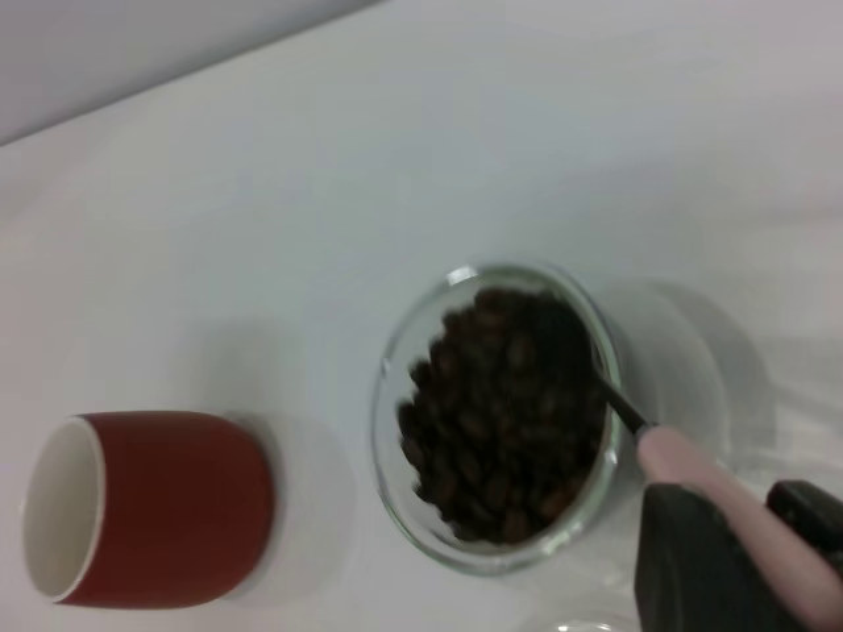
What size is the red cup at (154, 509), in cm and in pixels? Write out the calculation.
Real size ≈ 11.2 cm
Endpoints: (25, 509), (271, 509)
Size in pixels = 271 − 25 = 246 px
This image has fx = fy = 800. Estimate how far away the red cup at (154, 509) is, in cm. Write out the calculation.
Depth = focal length × real size ÷ size in pixels = 800 × 11.2 ÷ 246 = 36.4 cm
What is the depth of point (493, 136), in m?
0.34
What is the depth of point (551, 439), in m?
0.22
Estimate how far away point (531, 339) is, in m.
0.23
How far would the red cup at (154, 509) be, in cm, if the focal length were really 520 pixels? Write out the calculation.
Depth = focal length × real size ÷ size in pixels = 520 × 11.2 ÷ 246 = 23.7 cm
